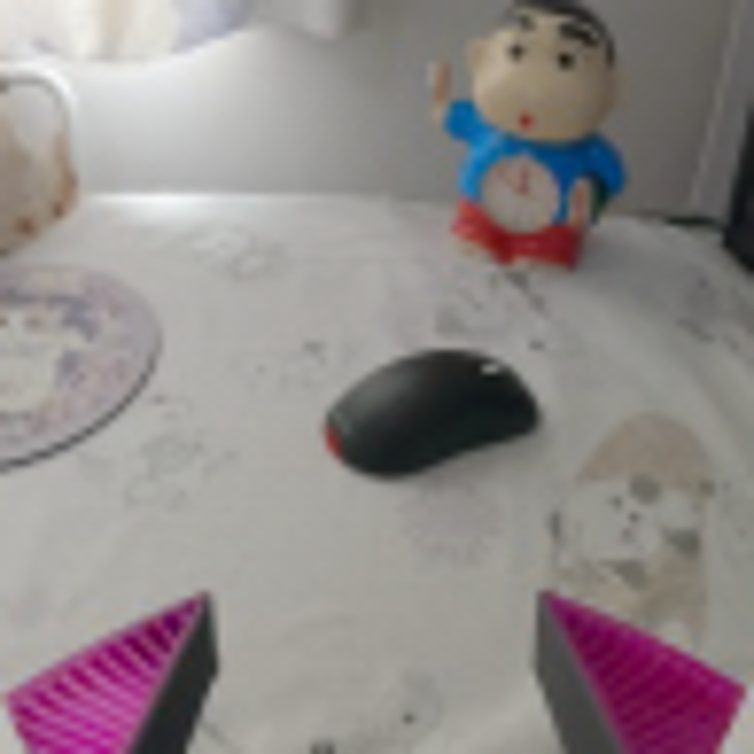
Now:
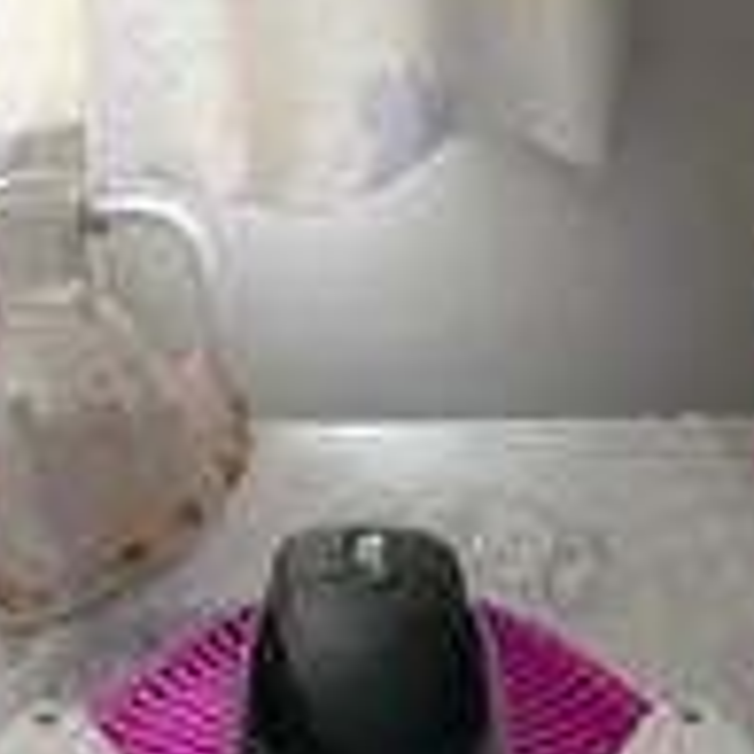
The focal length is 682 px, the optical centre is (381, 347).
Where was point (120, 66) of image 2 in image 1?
out of view
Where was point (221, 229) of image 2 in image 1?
[81, 83]
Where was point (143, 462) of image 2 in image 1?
[0, 182]
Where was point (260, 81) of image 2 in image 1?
out of view
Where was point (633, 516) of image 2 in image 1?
[308, 239]
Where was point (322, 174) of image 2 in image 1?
[142, 36]
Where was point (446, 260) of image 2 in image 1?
[248, 120]
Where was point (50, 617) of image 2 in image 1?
out of view
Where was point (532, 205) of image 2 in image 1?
[312, 79]
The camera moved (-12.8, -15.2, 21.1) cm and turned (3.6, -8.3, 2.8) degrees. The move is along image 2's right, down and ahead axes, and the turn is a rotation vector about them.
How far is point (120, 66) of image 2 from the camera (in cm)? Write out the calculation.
Match in image 1: out of view, so can't triangulate
Depth: about 47.4 cm
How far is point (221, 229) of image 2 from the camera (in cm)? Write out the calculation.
Match in image 1: (81, 83)
Lens distortion: too large to triangulate
Depth: about 68.3 cm
